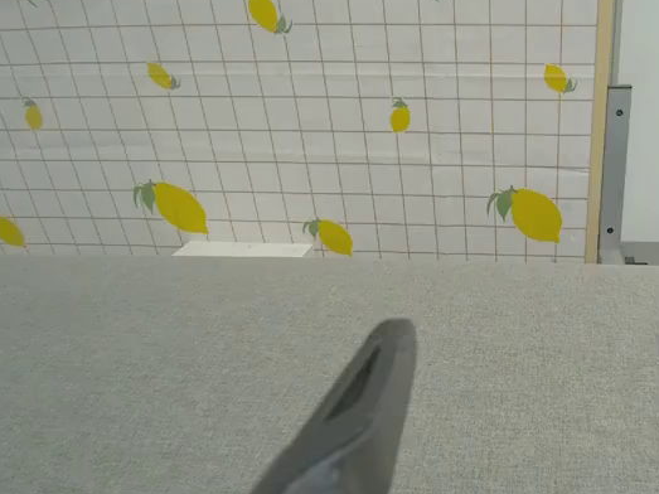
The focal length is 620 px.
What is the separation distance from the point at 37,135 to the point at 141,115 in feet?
0.621

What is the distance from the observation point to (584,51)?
32.13 inches

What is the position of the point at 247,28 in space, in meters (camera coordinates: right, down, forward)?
(-0.107, -0.307, 0.965)

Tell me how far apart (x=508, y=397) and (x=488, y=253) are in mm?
700

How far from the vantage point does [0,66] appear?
1119 mm

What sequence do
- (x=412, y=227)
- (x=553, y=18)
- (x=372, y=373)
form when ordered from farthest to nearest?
(x=412, y=227), (x=553, y=18), (x=372, y=373)

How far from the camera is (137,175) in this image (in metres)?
1.131

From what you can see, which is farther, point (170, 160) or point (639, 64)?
point (170, 160)

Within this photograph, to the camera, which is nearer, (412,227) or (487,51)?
(487,51)

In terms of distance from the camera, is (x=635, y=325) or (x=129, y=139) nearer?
(x=635, y=325)

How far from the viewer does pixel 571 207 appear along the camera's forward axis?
2.989ft

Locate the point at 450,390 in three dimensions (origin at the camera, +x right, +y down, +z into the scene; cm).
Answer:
(6.3, 7.6, 32.6)

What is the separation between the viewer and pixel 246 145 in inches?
41.15

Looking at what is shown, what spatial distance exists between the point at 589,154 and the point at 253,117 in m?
0.506

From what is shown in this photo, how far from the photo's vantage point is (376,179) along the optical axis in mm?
999

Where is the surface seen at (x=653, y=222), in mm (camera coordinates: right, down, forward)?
(585, -49, 1051)

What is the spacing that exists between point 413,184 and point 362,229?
4.74 inches

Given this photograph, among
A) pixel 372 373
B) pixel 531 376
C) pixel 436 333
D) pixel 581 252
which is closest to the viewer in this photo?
pixel 372 373

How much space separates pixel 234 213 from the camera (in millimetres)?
1107

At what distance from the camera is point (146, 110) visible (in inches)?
42.21

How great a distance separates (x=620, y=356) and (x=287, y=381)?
18.6 centimetres

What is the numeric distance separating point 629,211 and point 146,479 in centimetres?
98.6

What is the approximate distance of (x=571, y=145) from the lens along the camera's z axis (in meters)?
0.874
